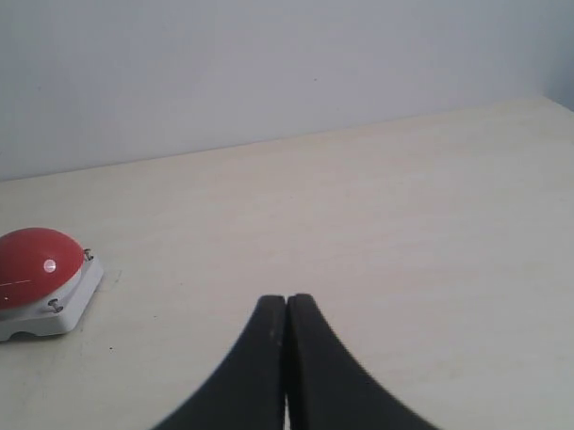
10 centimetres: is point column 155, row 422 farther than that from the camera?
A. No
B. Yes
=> B
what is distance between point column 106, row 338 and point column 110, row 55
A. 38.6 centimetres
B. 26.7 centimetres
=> A
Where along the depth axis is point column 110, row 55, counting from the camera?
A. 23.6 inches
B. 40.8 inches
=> A
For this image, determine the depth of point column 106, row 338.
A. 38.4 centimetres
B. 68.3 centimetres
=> A
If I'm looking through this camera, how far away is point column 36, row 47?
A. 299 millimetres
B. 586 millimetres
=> B
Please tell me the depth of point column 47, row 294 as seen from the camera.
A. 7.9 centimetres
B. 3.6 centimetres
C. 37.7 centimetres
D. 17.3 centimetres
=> C
